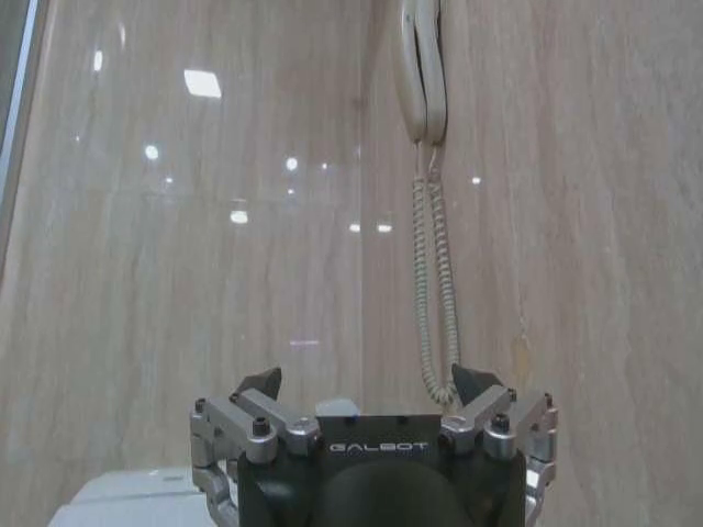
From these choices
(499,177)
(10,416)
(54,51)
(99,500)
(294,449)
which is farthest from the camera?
(54,51)

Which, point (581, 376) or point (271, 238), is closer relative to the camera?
point (581, 376)

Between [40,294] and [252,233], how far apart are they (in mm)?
611

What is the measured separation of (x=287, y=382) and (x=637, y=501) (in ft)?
3.116

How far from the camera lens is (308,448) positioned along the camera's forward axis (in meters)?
0.126

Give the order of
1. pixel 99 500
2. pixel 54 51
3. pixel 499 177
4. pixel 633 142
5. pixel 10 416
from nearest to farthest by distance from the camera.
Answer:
1. pixel 633 142
2. pixel 499 177
3. pixel 99 500
4. pixel 10 416
5. pixel 54 51

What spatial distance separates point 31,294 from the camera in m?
1.020

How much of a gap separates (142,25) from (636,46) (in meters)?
1.419

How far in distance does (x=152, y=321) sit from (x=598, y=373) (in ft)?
3.663

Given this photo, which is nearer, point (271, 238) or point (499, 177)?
point (499, 177)

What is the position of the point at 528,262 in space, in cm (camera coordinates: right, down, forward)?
(16.5, -0.4, 33.9)

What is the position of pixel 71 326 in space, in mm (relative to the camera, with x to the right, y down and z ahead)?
(-816, 125, 1018)

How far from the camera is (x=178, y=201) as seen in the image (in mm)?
1132

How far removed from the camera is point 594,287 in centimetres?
26.2

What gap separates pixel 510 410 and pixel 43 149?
1.439 m

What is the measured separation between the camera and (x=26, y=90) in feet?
3.584

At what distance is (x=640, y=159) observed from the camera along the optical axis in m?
0.232

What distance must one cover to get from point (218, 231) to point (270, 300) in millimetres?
237

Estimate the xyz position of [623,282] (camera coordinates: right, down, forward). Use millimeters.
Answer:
(181, 7, 240)

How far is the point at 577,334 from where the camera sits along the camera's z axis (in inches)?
10.88

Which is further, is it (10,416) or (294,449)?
(10,416)

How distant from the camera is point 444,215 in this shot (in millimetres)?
531

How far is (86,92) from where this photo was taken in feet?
3.753
